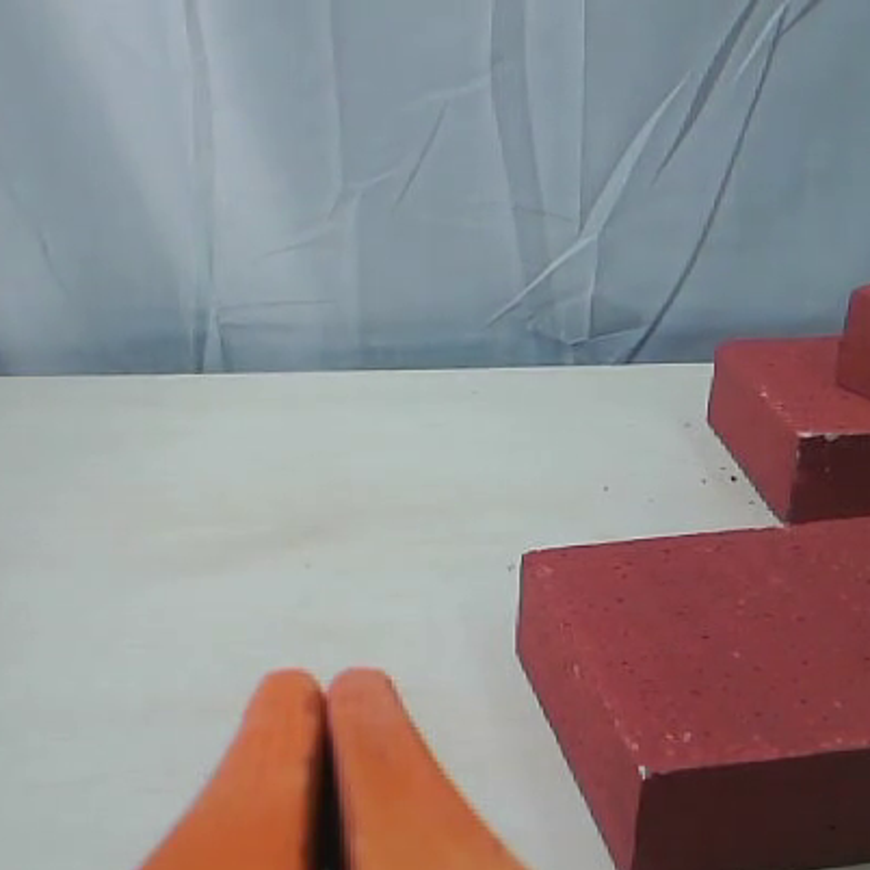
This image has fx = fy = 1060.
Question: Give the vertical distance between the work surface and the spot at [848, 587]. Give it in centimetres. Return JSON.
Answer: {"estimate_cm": 4.9}

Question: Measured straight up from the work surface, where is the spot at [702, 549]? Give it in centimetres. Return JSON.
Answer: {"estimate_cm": 4.9}

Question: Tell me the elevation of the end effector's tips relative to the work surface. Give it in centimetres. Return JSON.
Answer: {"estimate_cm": 18.7}

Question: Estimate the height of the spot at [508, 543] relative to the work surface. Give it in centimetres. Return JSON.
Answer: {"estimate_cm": 0.0}

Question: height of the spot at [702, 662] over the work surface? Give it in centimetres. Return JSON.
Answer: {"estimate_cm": 4.9}

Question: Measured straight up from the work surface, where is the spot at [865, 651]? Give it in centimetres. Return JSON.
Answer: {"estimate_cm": 5.0}

